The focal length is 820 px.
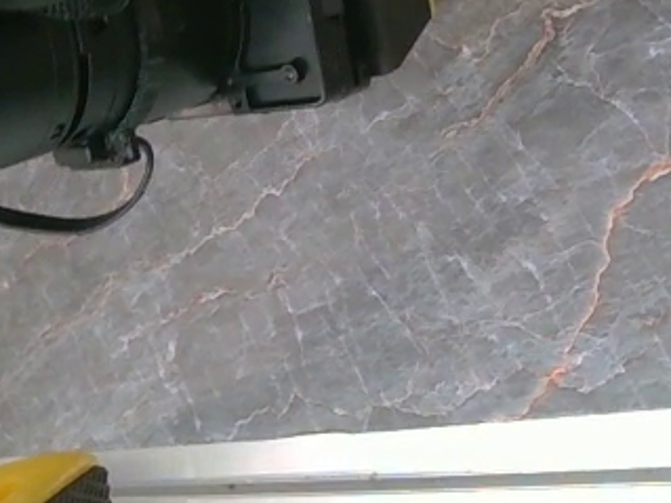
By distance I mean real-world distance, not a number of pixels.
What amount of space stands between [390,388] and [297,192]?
90mm

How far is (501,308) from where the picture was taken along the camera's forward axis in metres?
0.305

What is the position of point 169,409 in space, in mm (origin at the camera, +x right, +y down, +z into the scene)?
(-79, 75, 411)

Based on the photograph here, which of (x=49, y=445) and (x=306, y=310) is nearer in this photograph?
(x=306, y=310)

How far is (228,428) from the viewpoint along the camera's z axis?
390 mm

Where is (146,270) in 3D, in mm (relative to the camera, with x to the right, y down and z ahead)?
(-92, 8, 411)

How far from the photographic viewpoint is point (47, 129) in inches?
7.25

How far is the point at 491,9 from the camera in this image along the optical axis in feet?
0.968

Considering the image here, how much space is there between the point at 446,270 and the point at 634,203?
77 millimetres

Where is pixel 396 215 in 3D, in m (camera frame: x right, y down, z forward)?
(0.025, -0.015, 0.327)

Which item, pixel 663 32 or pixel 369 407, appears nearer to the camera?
pixel 663 32

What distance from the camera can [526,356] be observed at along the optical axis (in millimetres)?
301

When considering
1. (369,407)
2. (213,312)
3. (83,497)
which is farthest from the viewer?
(213,312)

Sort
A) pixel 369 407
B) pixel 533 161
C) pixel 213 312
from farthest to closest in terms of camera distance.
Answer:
1. pixel 213 312
2. pixel 369 407
3. pixel 533 161

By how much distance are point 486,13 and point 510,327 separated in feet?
0.382

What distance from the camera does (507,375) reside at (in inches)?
12.08

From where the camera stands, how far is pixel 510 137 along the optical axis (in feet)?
0.971

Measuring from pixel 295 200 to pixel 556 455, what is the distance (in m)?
0.147

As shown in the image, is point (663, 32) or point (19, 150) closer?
point (19, 150)

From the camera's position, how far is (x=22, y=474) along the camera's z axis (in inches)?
3.44

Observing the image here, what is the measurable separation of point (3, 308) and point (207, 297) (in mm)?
156

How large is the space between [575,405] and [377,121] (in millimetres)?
132

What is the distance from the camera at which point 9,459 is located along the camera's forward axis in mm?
487
